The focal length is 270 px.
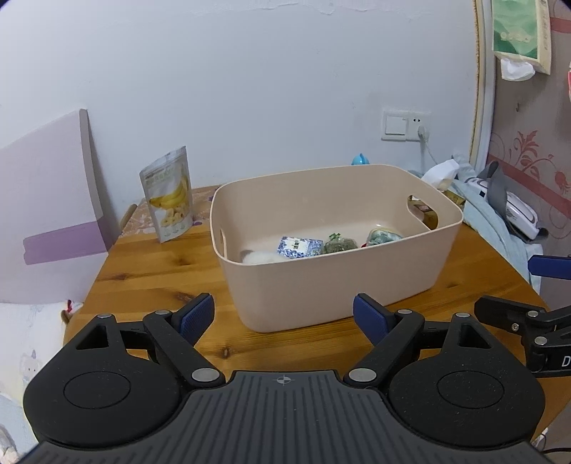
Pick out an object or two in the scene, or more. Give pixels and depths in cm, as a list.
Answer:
- banana pouch (168, 195): 44.6 cm

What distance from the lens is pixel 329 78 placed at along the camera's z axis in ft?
1.902

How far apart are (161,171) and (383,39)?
0.634 meters

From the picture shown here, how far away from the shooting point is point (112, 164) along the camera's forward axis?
59.2 cm

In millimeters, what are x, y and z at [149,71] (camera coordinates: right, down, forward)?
(-323, -389, 492)

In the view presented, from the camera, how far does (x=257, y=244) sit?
430 millimetres

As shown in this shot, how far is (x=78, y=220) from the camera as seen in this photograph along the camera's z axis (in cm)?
54.7

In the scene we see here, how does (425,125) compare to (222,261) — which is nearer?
(222,261)

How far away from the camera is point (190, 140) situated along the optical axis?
23.95 inches

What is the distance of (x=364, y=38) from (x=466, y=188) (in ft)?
1.515

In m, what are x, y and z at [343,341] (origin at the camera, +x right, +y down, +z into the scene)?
(0.067, 0.122, 0.280)

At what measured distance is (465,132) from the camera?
71.0 centimetres

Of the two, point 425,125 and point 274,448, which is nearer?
point 274,448

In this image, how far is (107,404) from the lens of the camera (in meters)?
0.042

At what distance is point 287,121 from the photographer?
24.66 inches

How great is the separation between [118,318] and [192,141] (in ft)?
1.506

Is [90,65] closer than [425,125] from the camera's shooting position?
Yes

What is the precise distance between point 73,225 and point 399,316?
760 millimetres
